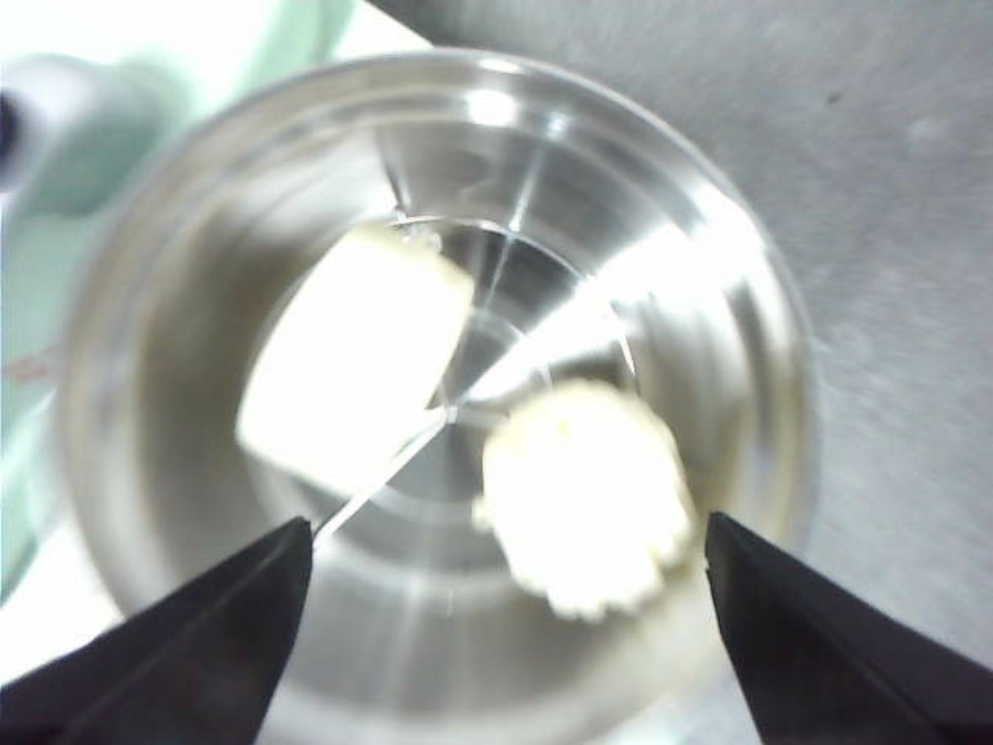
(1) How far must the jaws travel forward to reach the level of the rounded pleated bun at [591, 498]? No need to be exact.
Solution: approximately 4 cm
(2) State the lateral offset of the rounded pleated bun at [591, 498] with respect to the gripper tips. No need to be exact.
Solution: right: 2 cm
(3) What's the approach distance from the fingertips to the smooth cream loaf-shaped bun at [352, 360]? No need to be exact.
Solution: approximately 4 cm
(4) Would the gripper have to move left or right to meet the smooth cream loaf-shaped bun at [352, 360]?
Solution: left
